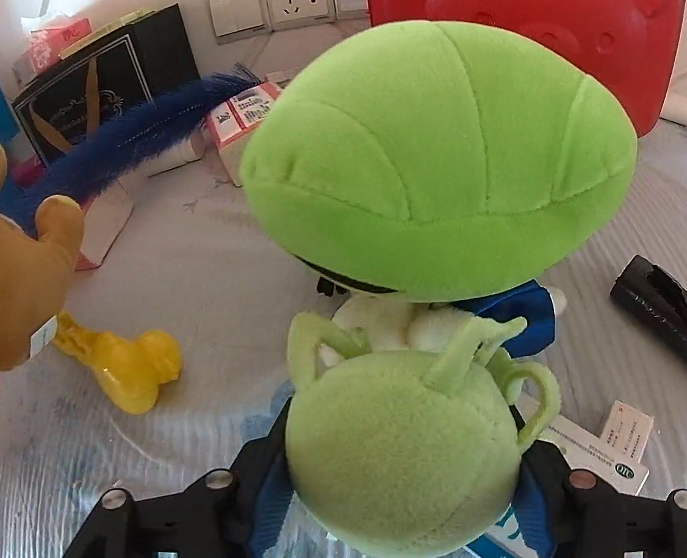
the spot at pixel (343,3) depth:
0.368 m
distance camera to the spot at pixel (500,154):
0.086 m
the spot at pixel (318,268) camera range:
0.115 m
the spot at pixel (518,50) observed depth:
0.089 m
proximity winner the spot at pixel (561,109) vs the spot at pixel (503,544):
the spot at pixel (561,109)
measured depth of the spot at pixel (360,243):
0.100 m
